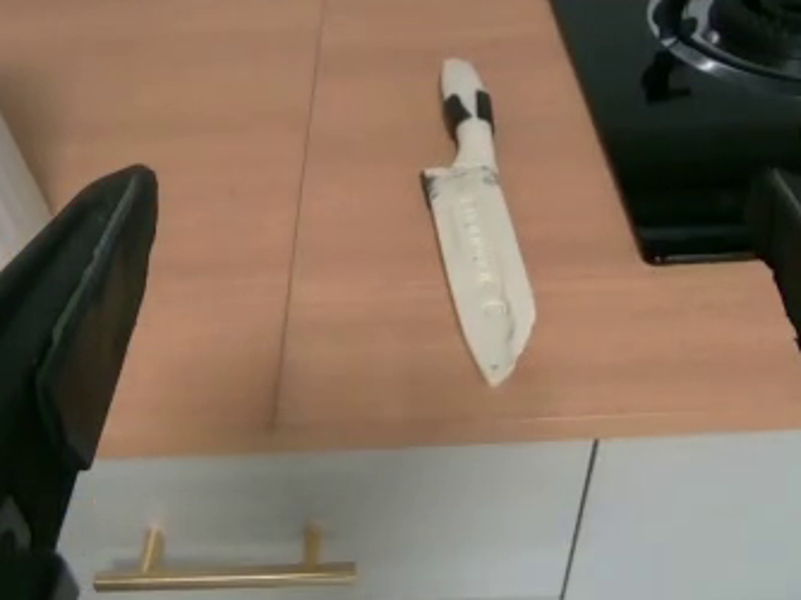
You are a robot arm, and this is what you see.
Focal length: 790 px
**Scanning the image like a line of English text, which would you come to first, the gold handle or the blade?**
The gold handle.

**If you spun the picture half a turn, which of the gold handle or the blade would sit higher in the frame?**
The gold handle.

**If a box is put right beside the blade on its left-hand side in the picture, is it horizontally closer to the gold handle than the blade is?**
Yes.

